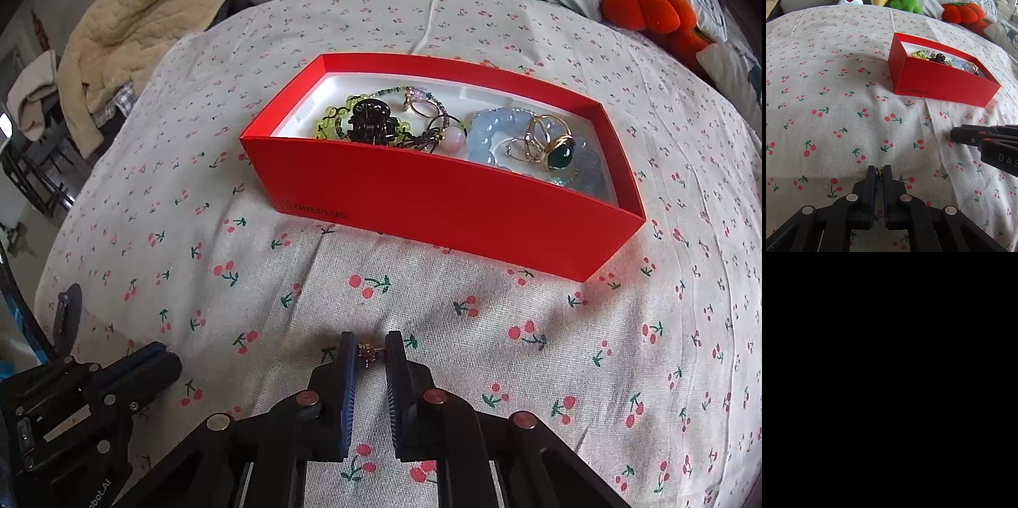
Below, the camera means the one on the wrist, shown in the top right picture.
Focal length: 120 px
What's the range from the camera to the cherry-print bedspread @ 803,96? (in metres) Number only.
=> 0.150
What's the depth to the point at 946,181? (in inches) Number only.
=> 5.0
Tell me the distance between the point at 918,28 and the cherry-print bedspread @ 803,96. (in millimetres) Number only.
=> 404
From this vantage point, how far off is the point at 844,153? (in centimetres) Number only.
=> 12.5
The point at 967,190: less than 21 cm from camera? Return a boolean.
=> true
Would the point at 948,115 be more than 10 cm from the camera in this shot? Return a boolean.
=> true
